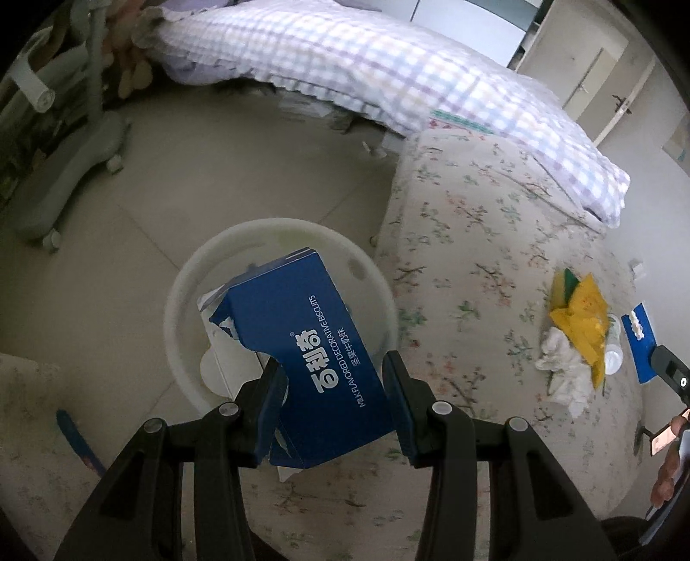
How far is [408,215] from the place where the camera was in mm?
256

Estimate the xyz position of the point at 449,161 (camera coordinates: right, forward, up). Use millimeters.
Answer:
(149, 301, 172)

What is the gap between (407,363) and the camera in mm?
179

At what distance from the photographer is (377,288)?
216 millimetres

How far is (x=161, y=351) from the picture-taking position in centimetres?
40.7

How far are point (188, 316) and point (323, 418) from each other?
0.149 metres

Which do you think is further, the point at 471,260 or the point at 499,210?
the point at 499,210

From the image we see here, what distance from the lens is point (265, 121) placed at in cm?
73.3

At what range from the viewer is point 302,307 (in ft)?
0.350

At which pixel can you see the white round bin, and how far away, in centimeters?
(367, 268), 22.0 centimeters

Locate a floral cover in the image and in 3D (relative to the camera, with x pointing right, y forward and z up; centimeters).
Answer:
(474, 225), at (14.9, 25.5, 7.1)

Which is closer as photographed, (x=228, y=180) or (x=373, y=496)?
(x=373, y=496)

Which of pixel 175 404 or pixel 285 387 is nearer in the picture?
pixel 285 387

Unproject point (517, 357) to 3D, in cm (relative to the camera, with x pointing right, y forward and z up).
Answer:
(16.5, 19.7, -6.1)

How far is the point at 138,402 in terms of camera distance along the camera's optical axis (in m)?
0.355

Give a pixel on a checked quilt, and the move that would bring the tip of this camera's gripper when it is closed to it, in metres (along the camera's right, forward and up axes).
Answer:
(388, 73), offset (0.096, 0.237, 0.444)

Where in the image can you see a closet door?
[604, 77]

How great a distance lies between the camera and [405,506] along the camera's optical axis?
13.3 cm

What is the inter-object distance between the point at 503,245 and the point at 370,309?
0.172 meters

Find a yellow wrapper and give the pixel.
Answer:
(581, 319)

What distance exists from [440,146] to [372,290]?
230 millimetres

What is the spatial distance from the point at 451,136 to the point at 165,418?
0.648 metres

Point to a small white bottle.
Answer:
(612, 345)
